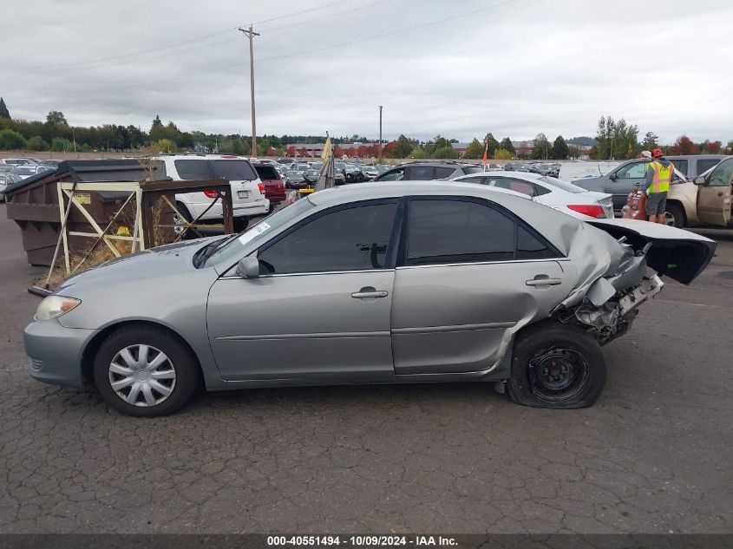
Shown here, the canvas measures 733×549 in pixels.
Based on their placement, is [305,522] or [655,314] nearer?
[305,522]

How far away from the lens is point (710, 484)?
3.30 metres

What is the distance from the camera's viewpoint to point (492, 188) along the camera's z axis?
14.5 feet

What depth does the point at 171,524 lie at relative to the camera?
300cm

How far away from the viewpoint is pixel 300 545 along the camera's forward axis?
9.30ft

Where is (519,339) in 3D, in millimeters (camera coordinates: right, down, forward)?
(1099, 468, 4176)

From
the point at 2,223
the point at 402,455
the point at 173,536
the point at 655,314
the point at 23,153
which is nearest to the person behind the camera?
the point at 173,536

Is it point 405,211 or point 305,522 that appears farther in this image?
point 405,211

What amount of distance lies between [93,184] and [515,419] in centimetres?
655

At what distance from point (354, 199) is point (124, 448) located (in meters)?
2.28

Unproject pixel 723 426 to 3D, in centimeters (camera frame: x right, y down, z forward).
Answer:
(245, 104, 397)

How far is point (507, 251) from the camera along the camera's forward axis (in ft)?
13.7

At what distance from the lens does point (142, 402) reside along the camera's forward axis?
409cm

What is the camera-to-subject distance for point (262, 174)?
61.8 feet

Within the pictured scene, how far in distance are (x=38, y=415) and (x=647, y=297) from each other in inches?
183

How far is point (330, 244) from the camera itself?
13.5 feet

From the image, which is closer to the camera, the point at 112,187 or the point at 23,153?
the point at 112,187

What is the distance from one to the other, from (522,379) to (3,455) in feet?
11.5

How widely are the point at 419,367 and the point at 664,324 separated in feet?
11.9

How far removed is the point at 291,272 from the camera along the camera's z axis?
4043mm

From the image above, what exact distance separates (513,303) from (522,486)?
1250 millimetres

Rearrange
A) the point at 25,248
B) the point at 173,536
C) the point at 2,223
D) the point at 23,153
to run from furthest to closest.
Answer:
1. the point at 23,153
2. the point at 2,223
3. the point at 25,248
4. the point at 173,536

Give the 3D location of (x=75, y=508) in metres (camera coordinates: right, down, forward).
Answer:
(-1.58, 1.27, 3.14)
